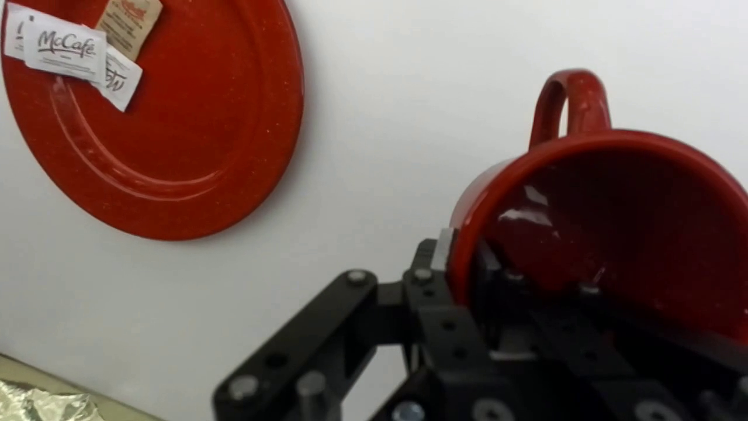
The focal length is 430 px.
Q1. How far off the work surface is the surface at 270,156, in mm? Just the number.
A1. 16

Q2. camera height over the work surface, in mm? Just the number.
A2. 332

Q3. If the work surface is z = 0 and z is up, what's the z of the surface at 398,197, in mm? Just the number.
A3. 0

